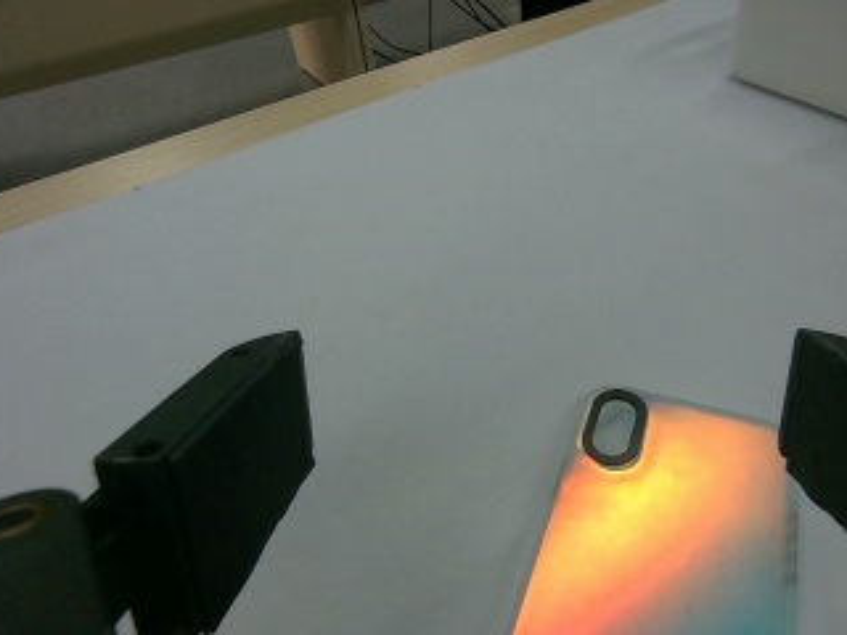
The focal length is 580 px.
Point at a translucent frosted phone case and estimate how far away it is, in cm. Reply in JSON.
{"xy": [665, 559], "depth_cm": 17.9}
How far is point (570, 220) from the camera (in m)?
0.30
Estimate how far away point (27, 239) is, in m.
0.30
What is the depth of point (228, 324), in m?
0.26
